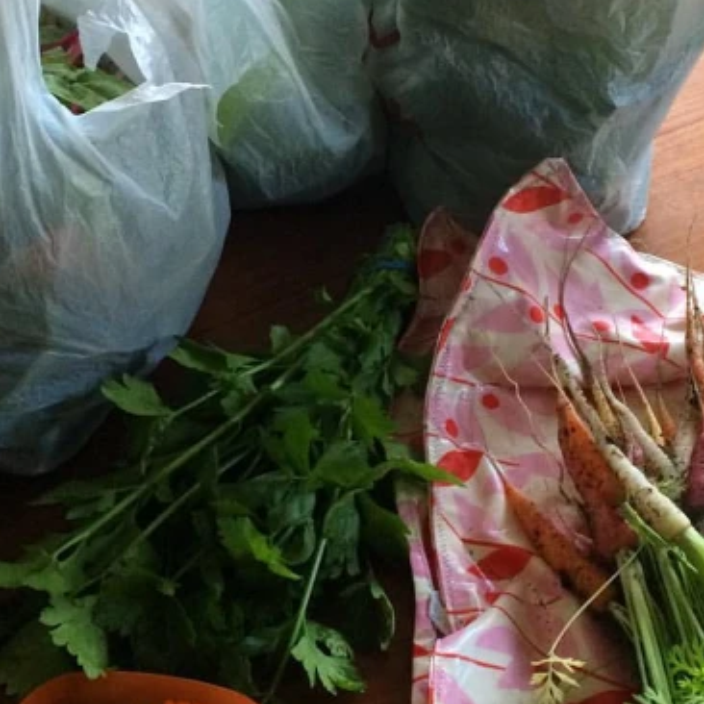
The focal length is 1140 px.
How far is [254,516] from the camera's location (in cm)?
60

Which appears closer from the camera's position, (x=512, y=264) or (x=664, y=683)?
(x=664, y=683)

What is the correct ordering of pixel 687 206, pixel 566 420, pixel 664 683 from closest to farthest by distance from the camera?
pixel 664 683, pixel 566 420, pixel 687 206

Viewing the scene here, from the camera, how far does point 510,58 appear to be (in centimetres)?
69

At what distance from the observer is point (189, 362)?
653 millimetres

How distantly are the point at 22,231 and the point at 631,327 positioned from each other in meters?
0.40

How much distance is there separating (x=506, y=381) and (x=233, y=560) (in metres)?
0.22

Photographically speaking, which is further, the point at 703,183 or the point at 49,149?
the point at 703,183

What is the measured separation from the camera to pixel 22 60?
0.56 metres

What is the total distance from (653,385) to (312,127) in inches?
11.0

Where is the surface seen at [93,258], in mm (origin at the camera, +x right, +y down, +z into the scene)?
(-139, -50, 608)

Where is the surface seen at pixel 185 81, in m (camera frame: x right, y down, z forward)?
(-0.10, -0.16, 0.66)

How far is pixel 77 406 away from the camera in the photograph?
671mm

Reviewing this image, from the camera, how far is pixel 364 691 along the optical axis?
60cm

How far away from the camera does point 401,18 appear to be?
0.72 meters

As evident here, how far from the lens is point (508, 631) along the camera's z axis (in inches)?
24.4

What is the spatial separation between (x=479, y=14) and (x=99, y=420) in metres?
0.34

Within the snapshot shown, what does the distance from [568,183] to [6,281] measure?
14.4 inches

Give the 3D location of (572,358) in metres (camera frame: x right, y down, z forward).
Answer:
(0.14, 0.00, 0.73)

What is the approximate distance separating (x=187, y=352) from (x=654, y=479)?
0.91 feet

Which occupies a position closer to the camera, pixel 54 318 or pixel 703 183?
pixel 54 318

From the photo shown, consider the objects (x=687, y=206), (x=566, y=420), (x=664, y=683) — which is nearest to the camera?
(x=664, y=683)

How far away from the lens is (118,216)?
24.2 inches
